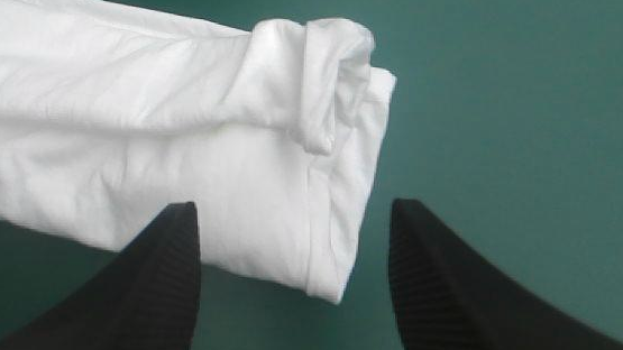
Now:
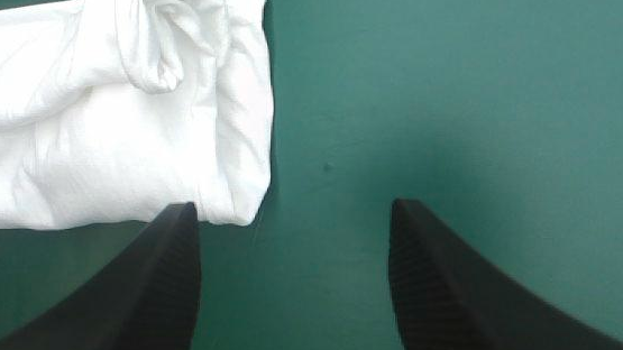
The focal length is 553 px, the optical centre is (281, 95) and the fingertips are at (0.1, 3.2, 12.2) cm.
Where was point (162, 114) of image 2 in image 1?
[287, 169]
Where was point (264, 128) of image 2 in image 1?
[359, 207]
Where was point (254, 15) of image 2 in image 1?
[384, 95]
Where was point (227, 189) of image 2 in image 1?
[333, 263]
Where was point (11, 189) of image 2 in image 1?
[75, 194]
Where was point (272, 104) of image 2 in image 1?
[370, 186]
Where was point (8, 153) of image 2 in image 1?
[84, 155]
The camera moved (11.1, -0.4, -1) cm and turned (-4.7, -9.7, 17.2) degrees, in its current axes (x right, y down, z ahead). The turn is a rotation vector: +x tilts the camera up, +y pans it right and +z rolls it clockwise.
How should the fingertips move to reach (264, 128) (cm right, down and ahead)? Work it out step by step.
Match in image 1: (359, 207)
Lens distortion: small
Corrected for the turn = (359, 207) rotated by (4.7, 9.7, -17.2) degrees = (479, 122)
Disparity in x = 479 - 264 = 215 px
Pixels from centre = 479 - 281 = 198 px
Depth = (focal length · move right - pixels from centre · move ahead) / disparity = (553 · 11.1 - 198 · (-1)) / 215 = (6138.3 - (-198)) / 215 = 6336.3 / 215 = 29.5 cm
Right of the camera = (x - centre x) · depth / focal length = (264 - 281) · 29.5 / 553 = -0.9 cm
Down from the camera = (y - centre y) · depth / focal length = (128 - 95) · 29.5 / 553 = 1.8 cm
Offset = (right, down, depth) - fingertips = (-0.9, 1.8, 29.5) - (0.1, 3.2, 12.2) = (-1.0, -1.4, 17.3) cm
If I closed now, would that point be between the fingertips? no
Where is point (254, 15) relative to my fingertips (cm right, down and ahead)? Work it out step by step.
Match in image 1: (384, 95)
Lens distortion: small
Corrected for the turn = (384, 95) rotated by (4.7, 9.7, -17.2) degrees = (473, 2)
Disparity in x = 473 - 254 = 219 px
Pixels from centre = 473 - 281 = 192 px
Depth = (focal length · move right - pixels from centre · move ahead) / disparity = (553 · 11.1 - 192 · (-1)) / 219 = (6138.3 - (-192)) / 219 = 6330.3 / 219 = 28.9 cm
Right of the camera = (x - centre x) · depth / focal length = (254 - 281) · 28.9 / 553 = -1.4 cm
Down from the camera = (y - centre y) · depth / focal length = (15 - 95) · 28.9 / 553 = -4.2 cm
Offset = (right, down, depth) - fingertips = (-1.4, -4.2, 28.9) - (0.1, 3.2, 12.2) = (-1.5, -7.4, 16.7) cm
If I closed now, would that point be between the fingertips? no
